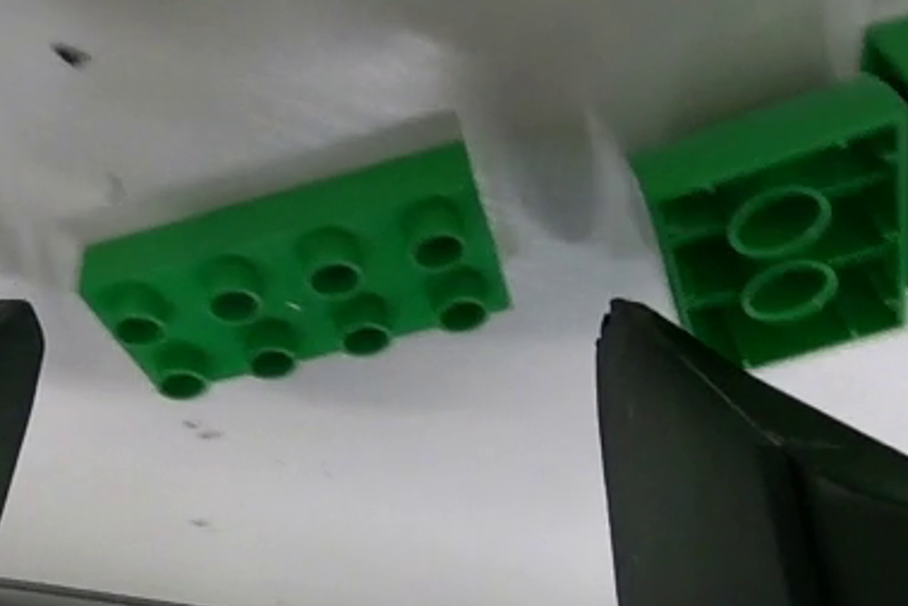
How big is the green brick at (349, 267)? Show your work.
True size ≈ 6.0 cm
Edge pixels: (114, 335), (487, 228)
Size in pixels = √((487 − 114)² + (335 − 228)²) = 388 px
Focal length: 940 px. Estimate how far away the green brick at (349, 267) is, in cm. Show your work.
Depth = focal length × true size ÷ size in pixels = 940 × 6.0 ÷ 388 = 14.5 cm
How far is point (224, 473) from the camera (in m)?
0.204
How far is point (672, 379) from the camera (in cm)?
10.6
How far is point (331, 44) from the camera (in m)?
0.125
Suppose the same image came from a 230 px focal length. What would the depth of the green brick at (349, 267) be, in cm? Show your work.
Depth = focal length × true size ÷ size in pixels = 230 × 6.0 ÷ 388 = 3.6 cm
